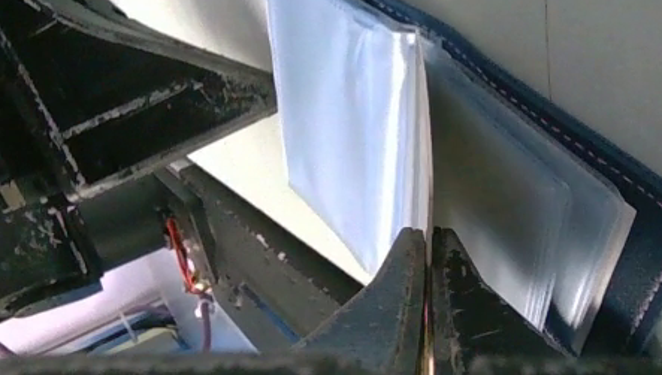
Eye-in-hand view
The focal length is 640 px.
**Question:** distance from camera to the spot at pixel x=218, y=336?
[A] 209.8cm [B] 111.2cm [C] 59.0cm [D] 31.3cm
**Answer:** [C]

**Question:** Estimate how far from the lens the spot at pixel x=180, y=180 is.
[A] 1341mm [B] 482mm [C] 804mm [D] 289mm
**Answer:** [B]

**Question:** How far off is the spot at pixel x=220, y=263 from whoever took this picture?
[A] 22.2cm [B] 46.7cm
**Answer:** [B]

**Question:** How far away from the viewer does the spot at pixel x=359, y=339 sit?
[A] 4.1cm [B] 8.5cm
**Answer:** [B]

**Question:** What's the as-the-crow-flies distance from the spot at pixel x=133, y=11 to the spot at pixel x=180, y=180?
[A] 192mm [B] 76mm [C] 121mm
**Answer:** [C]

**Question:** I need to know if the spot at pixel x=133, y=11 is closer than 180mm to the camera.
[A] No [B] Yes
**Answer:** [A]

